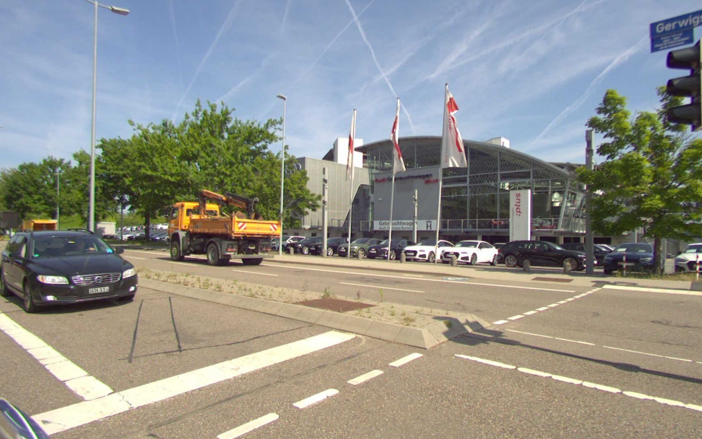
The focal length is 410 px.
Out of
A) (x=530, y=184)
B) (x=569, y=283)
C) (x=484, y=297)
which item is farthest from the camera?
(x=530, y=184)

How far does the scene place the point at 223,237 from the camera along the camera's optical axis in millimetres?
19369

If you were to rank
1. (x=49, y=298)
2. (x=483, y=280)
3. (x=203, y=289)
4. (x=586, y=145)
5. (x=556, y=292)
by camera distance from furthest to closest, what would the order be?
(x=586, y=145) > (x=483, y=280) > (x=556, y=292) > (x=203, y=289) > (x=49, y=298)

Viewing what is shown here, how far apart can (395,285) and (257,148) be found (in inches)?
1142

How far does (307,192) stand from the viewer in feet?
98.0

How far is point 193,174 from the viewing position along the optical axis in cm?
3316

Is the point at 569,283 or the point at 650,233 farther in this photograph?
the point at 650,233

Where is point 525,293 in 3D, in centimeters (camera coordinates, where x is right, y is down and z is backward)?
(479, 196, -1125)

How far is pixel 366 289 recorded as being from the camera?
11210 mm

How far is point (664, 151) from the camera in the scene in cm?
1537

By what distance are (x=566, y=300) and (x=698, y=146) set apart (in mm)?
10689

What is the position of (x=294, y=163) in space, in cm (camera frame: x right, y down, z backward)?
(-402, -385, -2945)

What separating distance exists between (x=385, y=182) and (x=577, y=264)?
28278mm

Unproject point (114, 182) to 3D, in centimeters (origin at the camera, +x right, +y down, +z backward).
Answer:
(-2636, -396, -4664)

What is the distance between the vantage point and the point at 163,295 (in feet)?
31.0

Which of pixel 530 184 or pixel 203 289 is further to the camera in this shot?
pixel 530 184

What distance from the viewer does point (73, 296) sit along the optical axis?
7894 millimetres

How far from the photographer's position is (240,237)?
18.5 m

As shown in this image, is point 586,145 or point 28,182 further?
point 28,182

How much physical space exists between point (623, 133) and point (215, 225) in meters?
16.5

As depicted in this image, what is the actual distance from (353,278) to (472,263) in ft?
30.9

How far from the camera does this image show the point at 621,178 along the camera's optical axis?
1541 cm

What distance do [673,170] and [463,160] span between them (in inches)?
322
